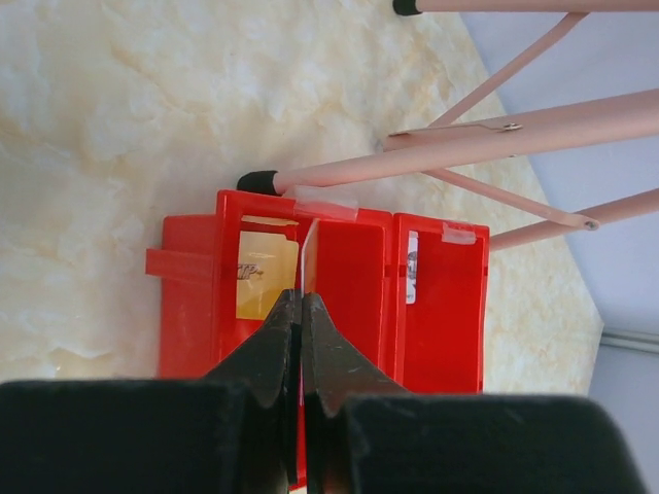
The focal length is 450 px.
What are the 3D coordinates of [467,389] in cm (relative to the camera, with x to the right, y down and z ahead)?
(10.8, 11.2, 35.5)

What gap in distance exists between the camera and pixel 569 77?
489mm

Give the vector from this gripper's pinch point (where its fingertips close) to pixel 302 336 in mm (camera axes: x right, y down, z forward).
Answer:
(4, 2, -44)

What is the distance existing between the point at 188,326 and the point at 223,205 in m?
0.07

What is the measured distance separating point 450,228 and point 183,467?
295mm

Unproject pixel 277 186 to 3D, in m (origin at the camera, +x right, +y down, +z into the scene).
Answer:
(-0.032, -0.036, 0.265)

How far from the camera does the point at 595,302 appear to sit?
2.678 feet

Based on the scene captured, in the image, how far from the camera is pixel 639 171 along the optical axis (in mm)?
551

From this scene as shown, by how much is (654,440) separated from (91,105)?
93.6cm

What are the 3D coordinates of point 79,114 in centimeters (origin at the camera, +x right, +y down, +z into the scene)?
(-12.5, -6.6, 21.4)

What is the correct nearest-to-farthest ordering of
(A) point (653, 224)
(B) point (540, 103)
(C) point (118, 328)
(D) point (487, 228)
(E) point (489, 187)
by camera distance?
(C) point (118, 328)
(E) point (489, 187)
(D) point (487, 228)
(B) point (540, 103)
(A) point (653, 224)

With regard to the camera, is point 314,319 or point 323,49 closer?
point 314,319

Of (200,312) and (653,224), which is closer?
(200,312)

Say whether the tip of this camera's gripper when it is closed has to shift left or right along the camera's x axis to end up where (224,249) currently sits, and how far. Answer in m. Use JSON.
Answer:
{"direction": "left", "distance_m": 0.034}

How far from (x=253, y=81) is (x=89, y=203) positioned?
5.22 inches

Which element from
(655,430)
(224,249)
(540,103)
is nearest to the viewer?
(224,249)

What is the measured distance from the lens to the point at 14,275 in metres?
0.20

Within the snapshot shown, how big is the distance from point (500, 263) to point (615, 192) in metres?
0.19

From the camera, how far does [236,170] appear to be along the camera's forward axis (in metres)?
0.28

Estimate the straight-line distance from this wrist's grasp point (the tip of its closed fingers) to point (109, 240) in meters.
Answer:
0.13

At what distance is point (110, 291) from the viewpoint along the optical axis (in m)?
0.23

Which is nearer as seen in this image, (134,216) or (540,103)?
(134,216)

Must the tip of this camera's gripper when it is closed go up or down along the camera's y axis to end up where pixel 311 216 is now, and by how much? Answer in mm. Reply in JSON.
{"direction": "up", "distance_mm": 34}

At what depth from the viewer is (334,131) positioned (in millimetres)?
342

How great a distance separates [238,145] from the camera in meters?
0.28

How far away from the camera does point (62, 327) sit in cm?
21.1

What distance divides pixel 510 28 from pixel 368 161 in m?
0.33
